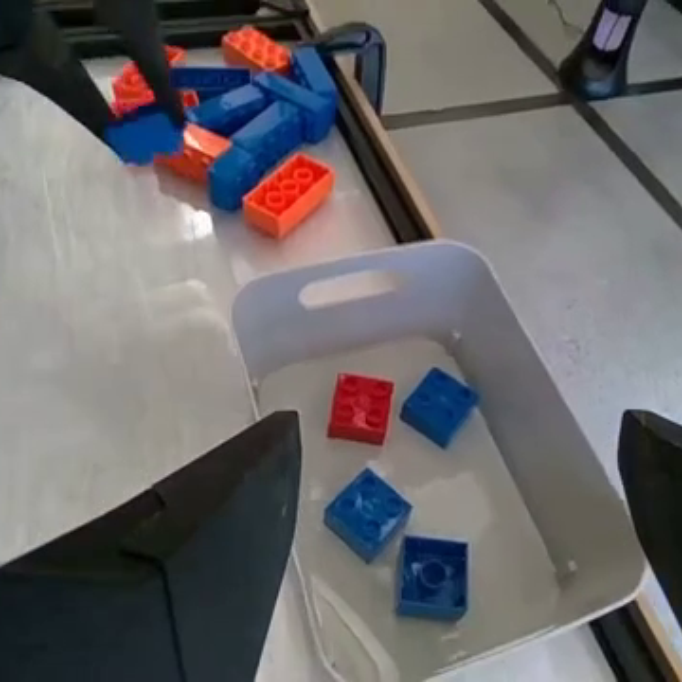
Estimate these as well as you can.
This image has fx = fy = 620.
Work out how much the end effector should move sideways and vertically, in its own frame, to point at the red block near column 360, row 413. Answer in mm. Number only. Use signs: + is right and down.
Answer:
[-30, 101]
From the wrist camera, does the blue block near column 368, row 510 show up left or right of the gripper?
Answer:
left
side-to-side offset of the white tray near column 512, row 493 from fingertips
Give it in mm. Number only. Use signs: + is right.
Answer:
52
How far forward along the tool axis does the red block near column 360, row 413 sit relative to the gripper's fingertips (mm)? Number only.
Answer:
207
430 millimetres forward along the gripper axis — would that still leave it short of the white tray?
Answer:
No
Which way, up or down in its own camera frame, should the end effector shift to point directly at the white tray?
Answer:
down
